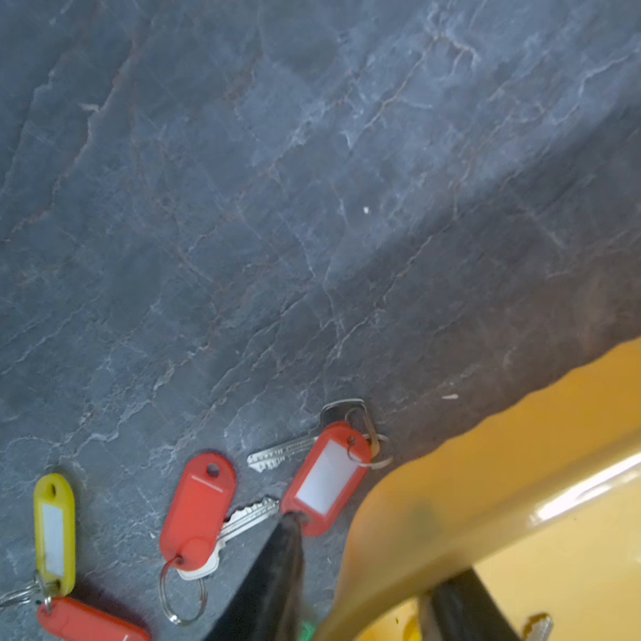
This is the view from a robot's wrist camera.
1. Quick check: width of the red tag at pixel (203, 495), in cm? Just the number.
2.2
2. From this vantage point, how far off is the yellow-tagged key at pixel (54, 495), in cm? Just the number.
15.0
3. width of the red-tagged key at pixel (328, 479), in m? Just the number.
0.022
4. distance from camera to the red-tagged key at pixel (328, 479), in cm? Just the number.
14.0
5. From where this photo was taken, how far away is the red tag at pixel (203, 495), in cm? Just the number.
14.4
